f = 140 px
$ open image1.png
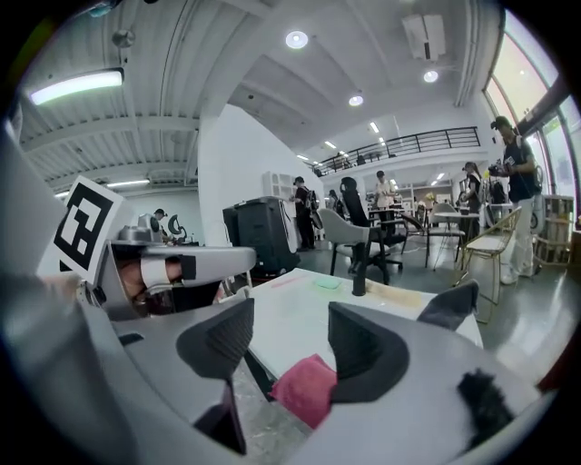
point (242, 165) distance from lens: 254.7 cm
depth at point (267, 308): 39.7 cm
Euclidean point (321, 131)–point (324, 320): 760.9 cm
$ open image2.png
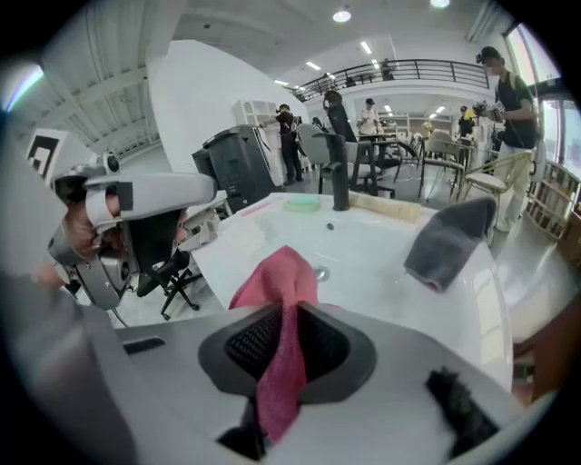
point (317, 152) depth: 80.1 cm
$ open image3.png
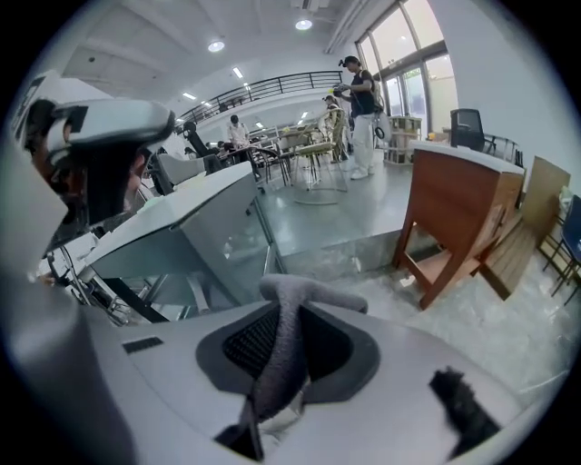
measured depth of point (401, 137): 170.6 cm
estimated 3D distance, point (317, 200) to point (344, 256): 67.5 cm
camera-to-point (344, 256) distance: 74.8 cm
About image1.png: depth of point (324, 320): 31.8 cm
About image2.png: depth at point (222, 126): 191.0 cm
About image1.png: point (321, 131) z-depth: 566.0 cm
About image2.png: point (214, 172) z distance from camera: 153.8 cm
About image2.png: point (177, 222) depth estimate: 10.9 cm
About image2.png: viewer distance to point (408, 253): 20.3 cm
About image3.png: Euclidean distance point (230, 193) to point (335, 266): 70.1 cm
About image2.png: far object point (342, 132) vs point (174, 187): point (342, 132)
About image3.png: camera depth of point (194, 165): 79.6 cm
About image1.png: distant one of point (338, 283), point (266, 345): point (338, 283)
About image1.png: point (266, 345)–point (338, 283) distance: 31.4 cm
